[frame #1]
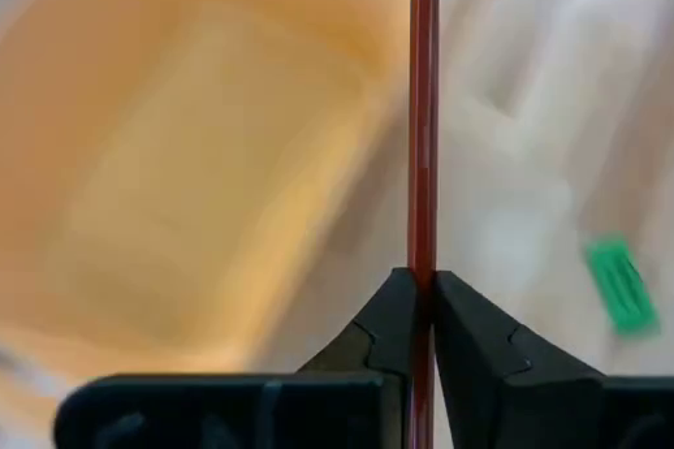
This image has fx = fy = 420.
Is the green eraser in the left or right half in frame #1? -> right
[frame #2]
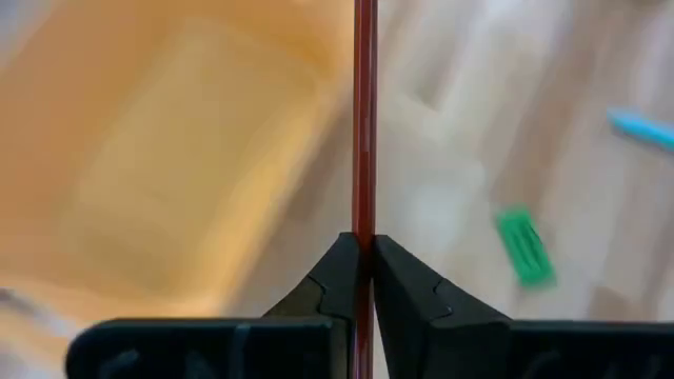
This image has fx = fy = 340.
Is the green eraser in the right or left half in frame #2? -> right
